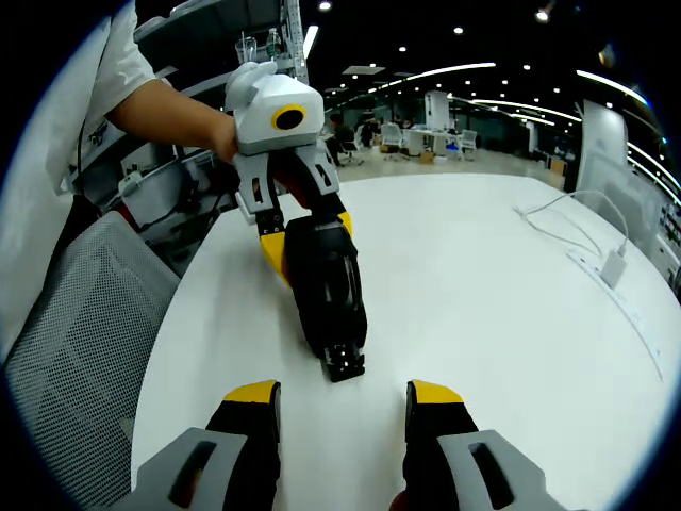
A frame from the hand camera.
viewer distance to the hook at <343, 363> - 14.2 cm
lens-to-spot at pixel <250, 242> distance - 34.0 cm
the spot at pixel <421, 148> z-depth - 381.9 cm
